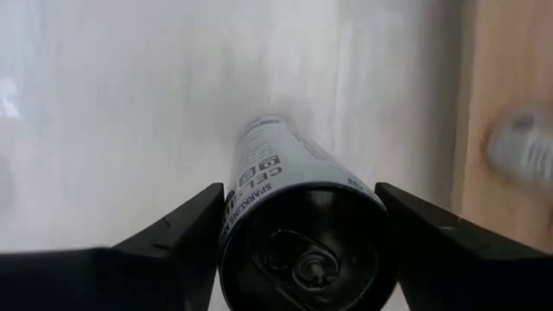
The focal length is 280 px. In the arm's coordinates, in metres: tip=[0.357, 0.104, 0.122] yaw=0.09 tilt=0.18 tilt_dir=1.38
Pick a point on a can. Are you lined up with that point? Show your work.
Can: at (302, 225)
Where the gripper would land: (301, 202)
Gap right in the picture ≈ -0.004 m
Gap up in the picture ≈ 0.003 m
Picture right, in the arm's axes = (cos(yaw), sin(yaw)) = (cos(0.09), sin(0.09)) = (0.996, 0.090)
Picture up, in the arm's axes = (-sin(yaw), cos(yaw)) = (-0.090, 0.996)
Move = gap right · picture right + gap up · picture up = -0.004 · (0.996, 0.090) + 0.003 · (-0.090, 0.996) = (-0.004, 0.003) m
Goal = tip + move = (0.357, 0.104) + (-0.004, 0.003) = (0.353, 0.107) m
Distance to move = √((-0.004)² + 0.003²) = 0.005 m
Lined up (within 0.02 m)? 0.005 < 0.02, so yes
